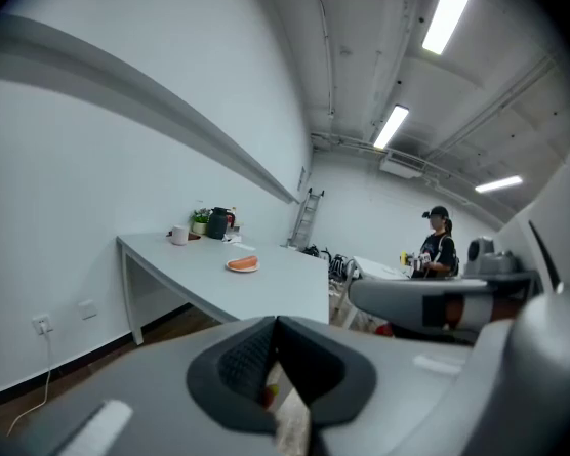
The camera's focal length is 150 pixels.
Point to a plate, then give the depth in inches. Return JSON.
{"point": [250, 270], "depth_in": 24.5}
